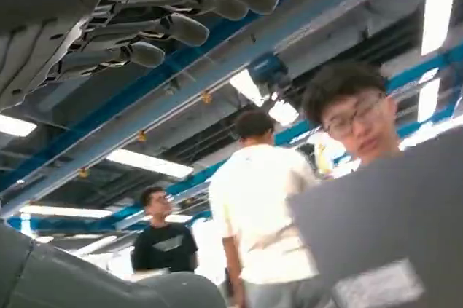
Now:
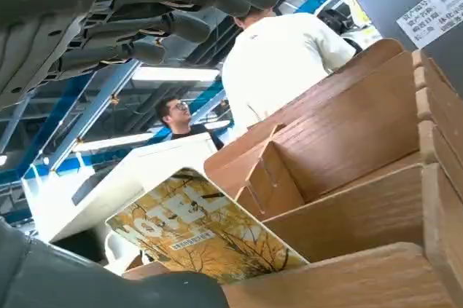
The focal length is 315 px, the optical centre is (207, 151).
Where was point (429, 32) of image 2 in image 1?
[357, 302]
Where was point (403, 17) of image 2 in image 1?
[340, 281]
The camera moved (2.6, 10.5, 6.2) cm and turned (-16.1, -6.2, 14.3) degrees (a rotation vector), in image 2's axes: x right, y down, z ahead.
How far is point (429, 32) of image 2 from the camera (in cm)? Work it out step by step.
In image 1: (357, 302)
Lens distortion: small
With the camera's turn undone = (357, 302) rotated by (16.1, 6.2, -14.3) degrees = (410, 167)
Parallax in y = 167 - 32 = 135 px
Pixels from centre = 167 - 151 = 16 px
Depth = (focal length * move down - pixels from centre * move ahead) / parallax = (315 * 10.5 - 16 * 6.2) / 135 = (3307.5 - 99.2) / 135 = 3208.3 / 135 = 23.8 cm
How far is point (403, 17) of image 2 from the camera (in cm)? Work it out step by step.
In image 1: (340, 281)
Lens distortion: small
With the camera's turn undone = (340, 281) rotated by (16.1, 6.2, -14.3) degrees = (390, 151)
Parallax in y = 151 - 17 = 134 px
Pixels from centre = 151 - 151 = 0 px
Depth = (focal length * move down - pixels from centre * move ahead) / parallax = (315 * 10.5 - 0 * 6.2) / 134 = (3307.5 - 0) / 134 = 3307.5 / 134 = 24.7 cm
